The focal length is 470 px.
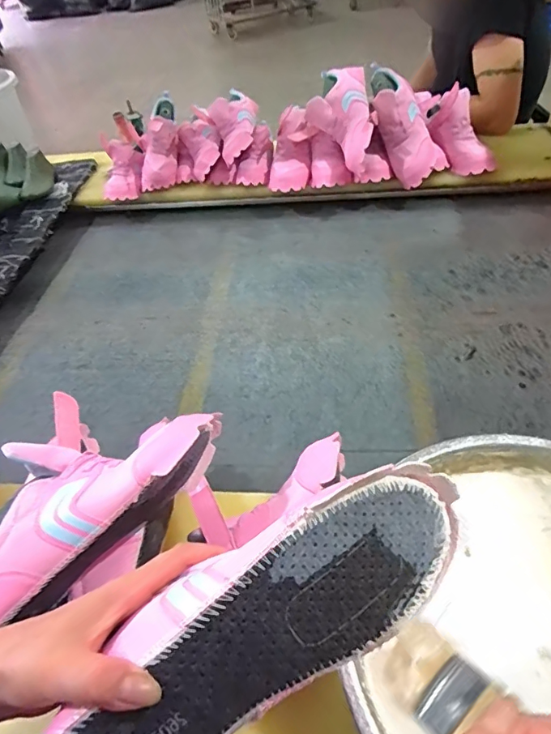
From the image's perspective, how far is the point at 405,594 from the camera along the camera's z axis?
0.266 meters

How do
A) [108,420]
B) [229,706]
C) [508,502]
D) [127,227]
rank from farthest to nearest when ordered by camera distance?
[127,227] → [108,420] → [508,502] → [229,706]

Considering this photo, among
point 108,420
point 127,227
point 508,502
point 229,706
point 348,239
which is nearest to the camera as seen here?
point 229,706

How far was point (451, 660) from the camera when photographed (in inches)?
8.84

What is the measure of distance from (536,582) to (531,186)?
952 millimetres

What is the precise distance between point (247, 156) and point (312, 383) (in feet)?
2.117

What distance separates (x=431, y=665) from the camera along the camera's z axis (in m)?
0.229

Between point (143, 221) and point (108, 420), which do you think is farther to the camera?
point (143, 221)

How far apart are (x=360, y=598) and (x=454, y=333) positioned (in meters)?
0.631

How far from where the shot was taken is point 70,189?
3.910 ft

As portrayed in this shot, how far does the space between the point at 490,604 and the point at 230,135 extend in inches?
41.02

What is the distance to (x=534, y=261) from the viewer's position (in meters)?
0.912

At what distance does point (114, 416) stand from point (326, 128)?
2.508ft

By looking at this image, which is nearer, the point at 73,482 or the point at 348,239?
the point at 73,482

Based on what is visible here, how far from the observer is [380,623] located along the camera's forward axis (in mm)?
261

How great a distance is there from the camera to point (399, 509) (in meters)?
0.270

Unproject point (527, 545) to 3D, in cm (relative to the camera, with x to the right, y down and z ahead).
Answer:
(23.9, 16.9, 44.4)

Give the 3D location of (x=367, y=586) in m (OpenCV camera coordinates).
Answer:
(0.051, 0.121, 0.259)

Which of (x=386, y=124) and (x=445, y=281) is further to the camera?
(x=386, y=124)

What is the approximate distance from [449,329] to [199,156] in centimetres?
71.3

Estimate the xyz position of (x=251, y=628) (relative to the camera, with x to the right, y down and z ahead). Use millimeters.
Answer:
(-13, 138, 248)

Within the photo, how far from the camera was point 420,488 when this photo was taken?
28.0 centimetres

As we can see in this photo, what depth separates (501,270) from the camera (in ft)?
2.963
